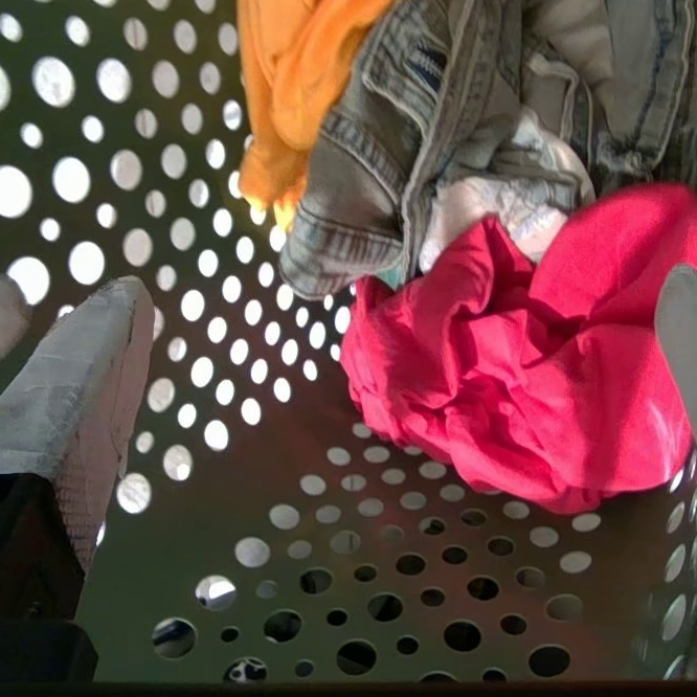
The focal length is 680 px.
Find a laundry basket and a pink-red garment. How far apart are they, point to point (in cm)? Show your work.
Laundry basket: at (310, 562), depth ~ 33.7 cm
Pink-red garment: at (510, 376), depth ~ 34.6 cm
Offset across the image ~ 13.8 cm
Depth offset = 34.6 - 33.7 = 0.9 cm
Straight-line distance = sqrt(offset across the image**2 + depth offset**2) = sqrt(13.8**2 + 0.9**2) = 13.8 cm
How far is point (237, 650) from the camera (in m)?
0.293
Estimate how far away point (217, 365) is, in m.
0.363
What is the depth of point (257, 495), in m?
0.365
